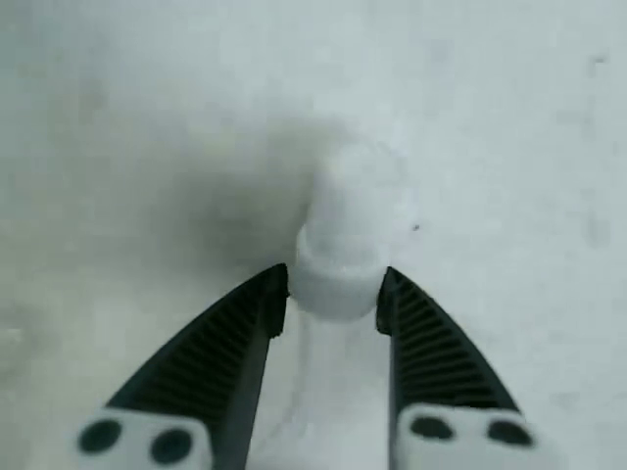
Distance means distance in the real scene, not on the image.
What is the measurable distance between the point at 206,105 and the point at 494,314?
0.105m

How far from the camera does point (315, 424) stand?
0.550 feet

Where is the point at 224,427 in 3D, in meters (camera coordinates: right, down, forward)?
(-0.018, 0.036, 0.083)

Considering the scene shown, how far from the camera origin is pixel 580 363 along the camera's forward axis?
14.9 centimetres

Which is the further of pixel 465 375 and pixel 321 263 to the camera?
pixel 321 263

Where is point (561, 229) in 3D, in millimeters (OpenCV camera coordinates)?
(67, -2, 125)

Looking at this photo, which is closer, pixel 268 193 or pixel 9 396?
pixel 268 193

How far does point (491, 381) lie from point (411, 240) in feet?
0.157

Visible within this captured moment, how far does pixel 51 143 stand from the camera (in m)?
0.111

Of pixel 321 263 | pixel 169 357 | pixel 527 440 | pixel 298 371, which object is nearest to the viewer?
pixel 527 440

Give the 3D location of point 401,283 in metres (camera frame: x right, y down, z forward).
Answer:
(0.022, 0.013, 0.124)

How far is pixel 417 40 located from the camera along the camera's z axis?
10.0 centimetres

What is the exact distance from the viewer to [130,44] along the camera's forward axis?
0.099 metres

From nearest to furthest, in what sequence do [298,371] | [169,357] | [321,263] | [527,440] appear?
1. [527,440]
2. [169,357]
3. [321,263]
4. [298,371]

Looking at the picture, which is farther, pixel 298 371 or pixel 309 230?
pixel 298 371

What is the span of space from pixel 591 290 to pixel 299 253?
0.294 ft

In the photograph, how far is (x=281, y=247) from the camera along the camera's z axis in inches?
4.96

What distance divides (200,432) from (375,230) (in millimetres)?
68

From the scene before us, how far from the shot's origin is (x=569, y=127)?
0.362 ft

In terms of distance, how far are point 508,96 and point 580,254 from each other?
2.11 inches

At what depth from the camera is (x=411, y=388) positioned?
0.296 ft

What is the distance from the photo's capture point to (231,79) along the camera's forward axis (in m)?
0.105

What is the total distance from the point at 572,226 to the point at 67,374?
168mm
